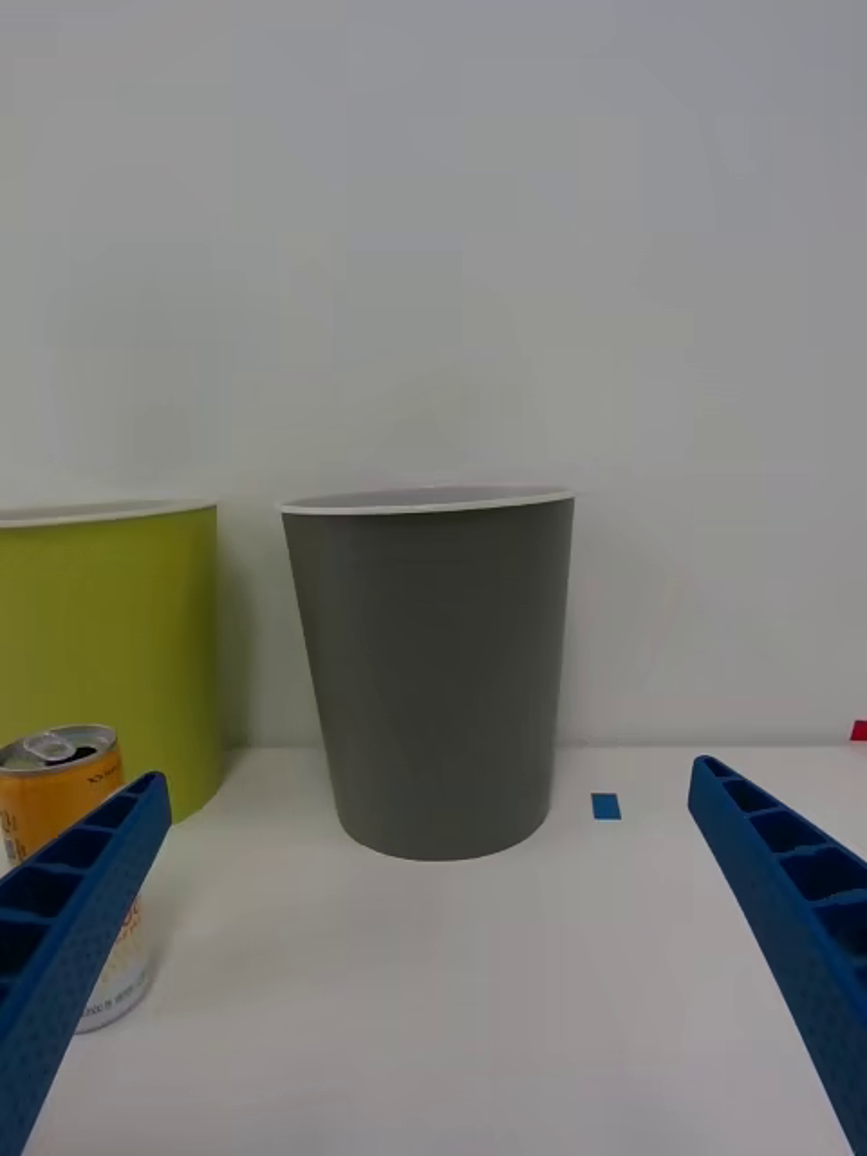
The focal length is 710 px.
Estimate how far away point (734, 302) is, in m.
0.532
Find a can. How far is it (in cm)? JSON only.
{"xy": [46, 784], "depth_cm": 30.4}
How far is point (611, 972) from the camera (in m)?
0.351
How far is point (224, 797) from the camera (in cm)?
55.4
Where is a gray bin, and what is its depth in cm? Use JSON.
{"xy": [434, 656], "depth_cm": 41.7}
